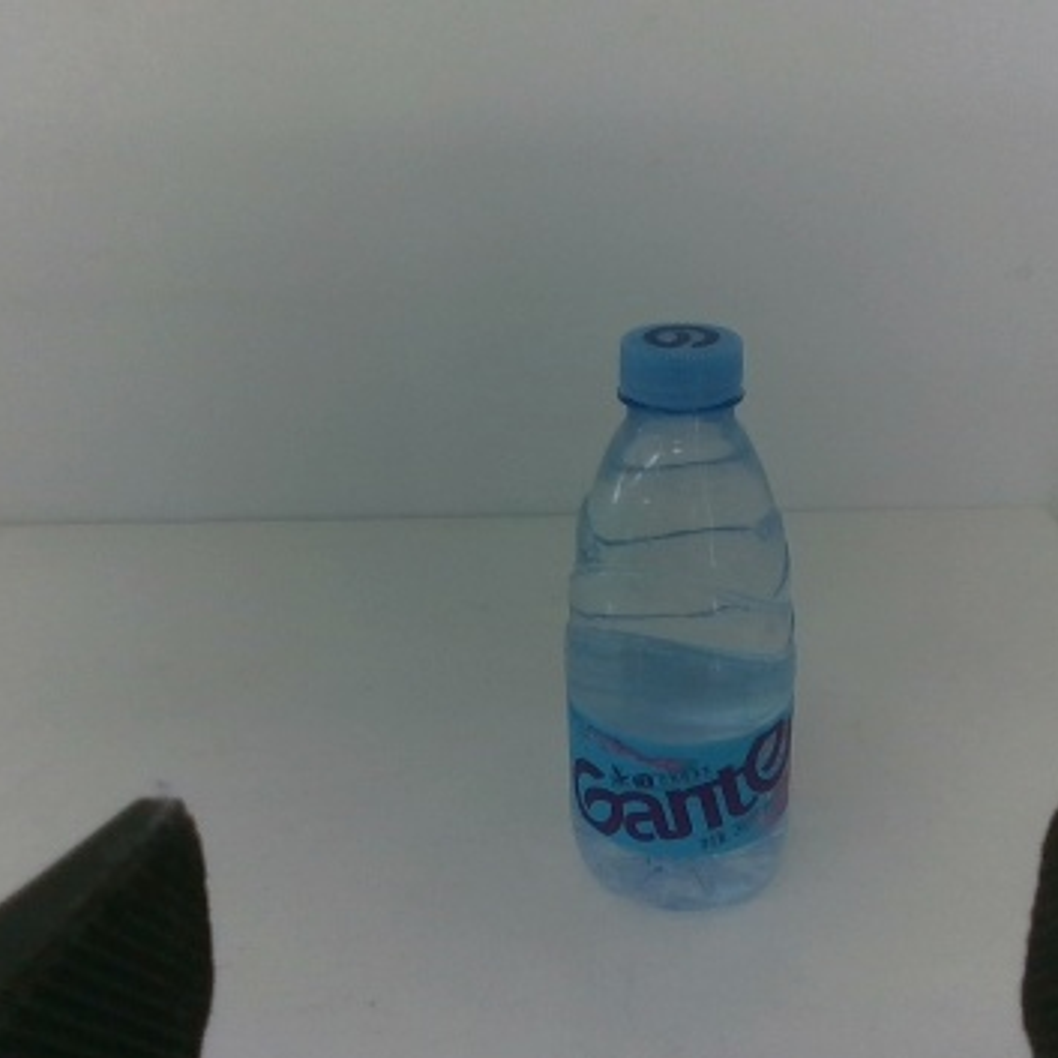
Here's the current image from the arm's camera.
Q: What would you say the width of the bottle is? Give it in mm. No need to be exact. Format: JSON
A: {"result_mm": 61}
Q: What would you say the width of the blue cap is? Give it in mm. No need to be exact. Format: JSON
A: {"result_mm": 30}
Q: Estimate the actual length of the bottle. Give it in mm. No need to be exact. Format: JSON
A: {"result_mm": 163}
